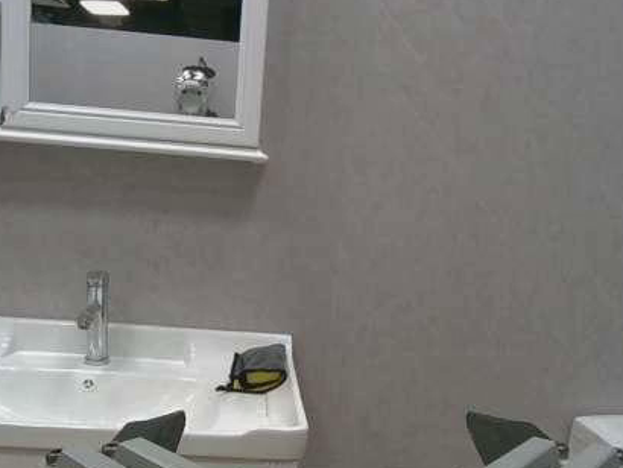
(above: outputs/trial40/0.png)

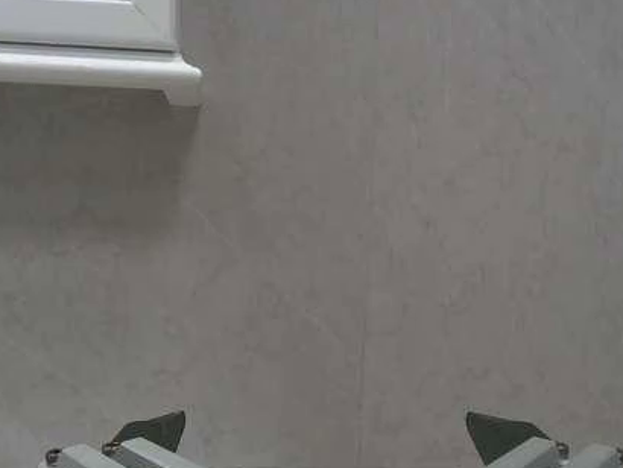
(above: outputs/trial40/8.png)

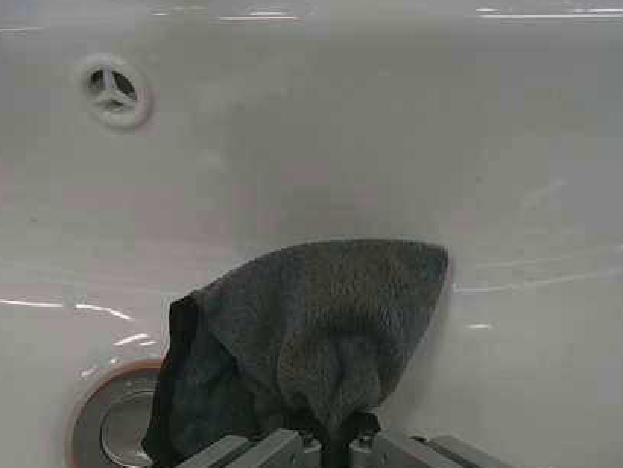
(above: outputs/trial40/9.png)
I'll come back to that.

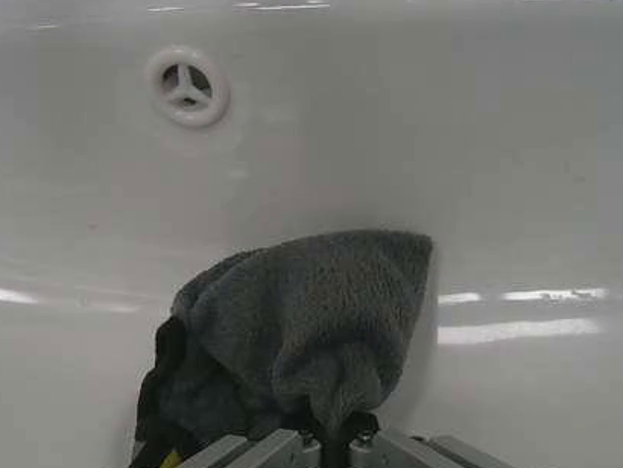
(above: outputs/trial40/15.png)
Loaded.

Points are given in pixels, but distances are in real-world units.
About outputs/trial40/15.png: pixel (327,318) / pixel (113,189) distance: 0.1 m
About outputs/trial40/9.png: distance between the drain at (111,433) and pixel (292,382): 0.1 m
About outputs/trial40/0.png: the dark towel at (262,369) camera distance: 1.1 m
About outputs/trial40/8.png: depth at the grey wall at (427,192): 0.6 m
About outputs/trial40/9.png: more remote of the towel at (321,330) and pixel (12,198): Pixel (12,198)
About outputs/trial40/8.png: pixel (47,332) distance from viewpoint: 0.5 m
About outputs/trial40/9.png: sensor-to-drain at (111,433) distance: 0.2 m
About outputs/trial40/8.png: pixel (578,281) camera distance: 0.6 m
